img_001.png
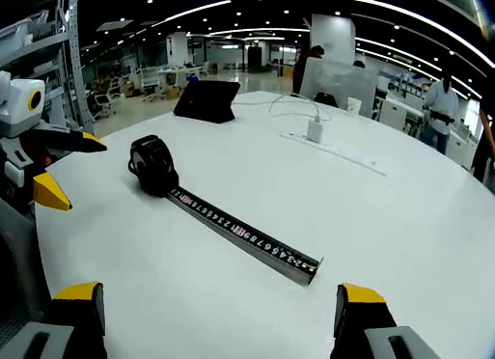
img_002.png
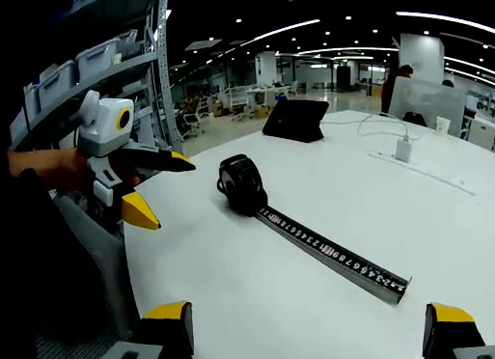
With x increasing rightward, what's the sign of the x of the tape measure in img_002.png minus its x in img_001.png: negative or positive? Positive
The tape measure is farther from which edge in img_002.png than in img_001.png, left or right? Left
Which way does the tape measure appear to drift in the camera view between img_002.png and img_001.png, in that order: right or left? Left
